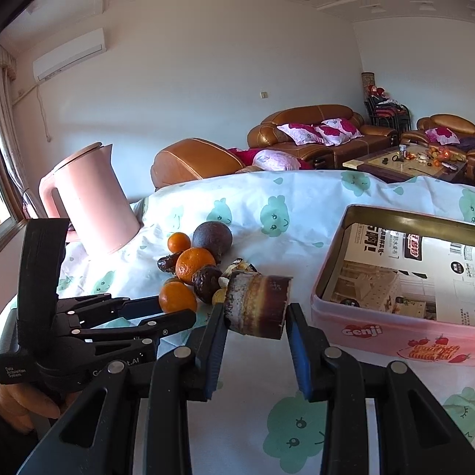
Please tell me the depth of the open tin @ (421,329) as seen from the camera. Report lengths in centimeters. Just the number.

11.1

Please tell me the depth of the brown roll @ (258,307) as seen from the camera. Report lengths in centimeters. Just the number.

10.6

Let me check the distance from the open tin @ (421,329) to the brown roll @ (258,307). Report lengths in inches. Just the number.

4.3

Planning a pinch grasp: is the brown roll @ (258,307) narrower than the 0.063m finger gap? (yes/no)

yes

